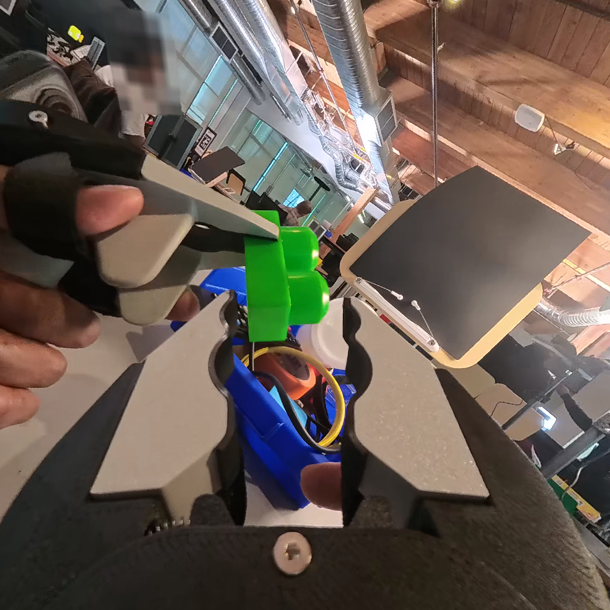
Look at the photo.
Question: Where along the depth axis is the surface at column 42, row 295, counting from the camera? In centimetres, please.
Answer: 12.5cm

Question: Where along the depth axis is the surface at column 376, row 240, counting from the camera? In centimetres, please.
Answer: 72.2cm

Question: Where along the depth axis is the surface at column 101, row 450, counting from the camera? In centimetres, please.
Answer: 6.5cm

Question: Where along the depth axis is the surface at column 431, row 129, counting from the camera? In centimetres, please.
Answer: 459.8cm

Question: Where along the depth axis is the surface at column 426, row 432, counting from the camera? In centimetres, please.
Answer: 7.4cm

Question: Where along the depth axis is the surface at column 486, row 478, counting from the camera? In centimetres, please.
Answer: 6.5cm

